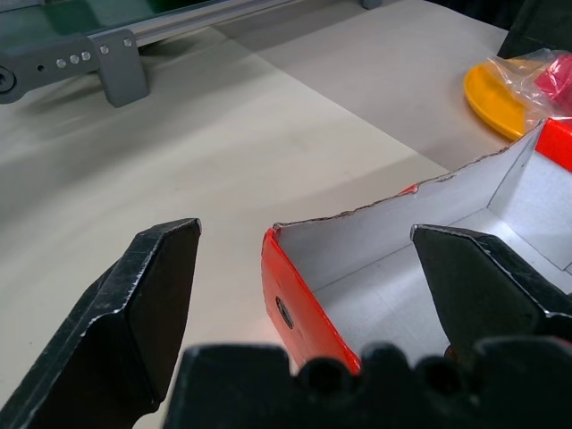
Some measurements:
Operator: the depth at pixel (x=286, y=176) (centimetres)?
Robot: Around 30.1 centimetres.
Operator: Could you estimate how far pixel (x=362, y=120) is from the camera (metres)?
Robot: That's 0.364 metres.
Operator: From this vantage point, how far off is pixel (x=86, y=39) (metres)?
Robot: Its depth is about 0.324 metres.
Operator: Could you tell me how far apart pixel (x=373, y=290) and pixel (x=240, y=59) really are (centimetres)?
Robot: 34.9 centimetres
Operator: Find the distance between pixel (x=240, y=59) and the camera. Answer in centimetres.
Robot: About 44.5 centimetres.
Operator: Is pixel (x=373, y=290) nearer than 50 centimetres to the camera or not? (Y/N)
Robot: Y
